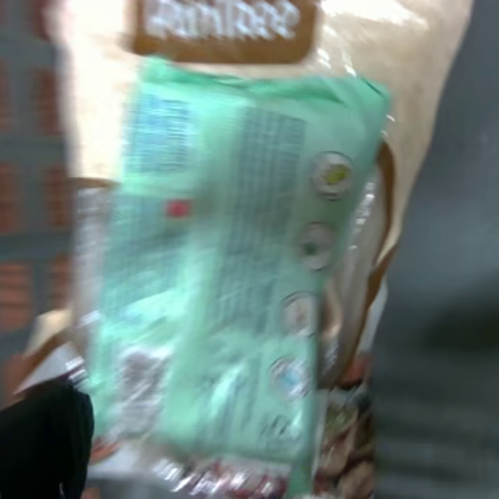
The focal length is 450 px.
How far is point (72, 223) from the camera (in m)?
0.19
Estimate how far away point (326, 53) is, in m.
0.14
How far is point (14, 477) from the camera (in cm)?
7.5
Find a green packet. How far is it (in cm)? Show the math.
Position in the image: (251, 150)
Edges: (186, 454), (264, 81)
Size in the image = √((264 - 186)² + (454 - 81)²) = 381 px
Real size ≈ 11.7 cm
Distance = focal length · real size / size in the image = 450 · 11.7 / 381 = 13.8 cm
